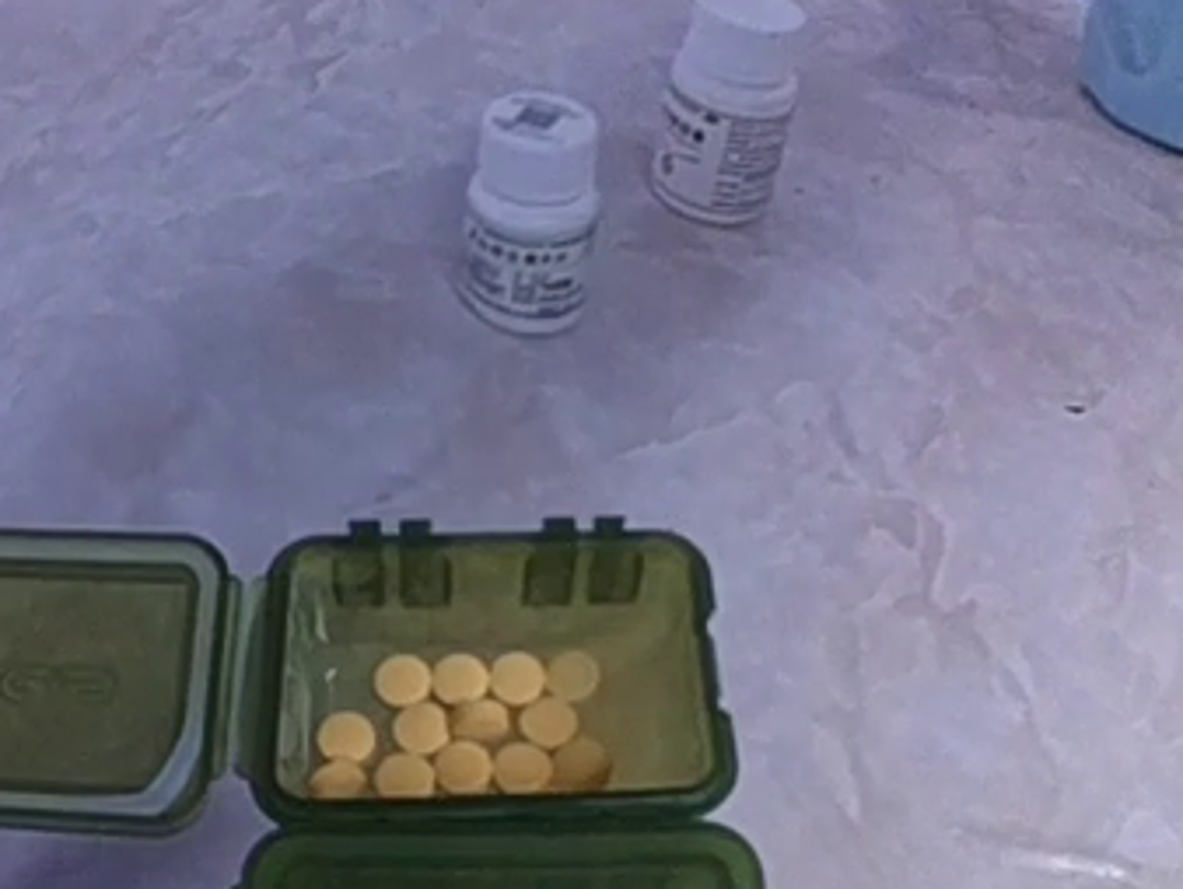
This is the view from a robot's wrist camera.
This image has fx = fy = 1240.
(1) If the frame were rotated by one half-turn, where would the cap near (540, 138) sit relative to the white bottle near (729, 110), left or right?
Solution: right
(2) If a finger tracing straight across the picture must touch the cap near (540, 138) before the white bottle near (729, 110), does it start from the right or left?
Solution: left
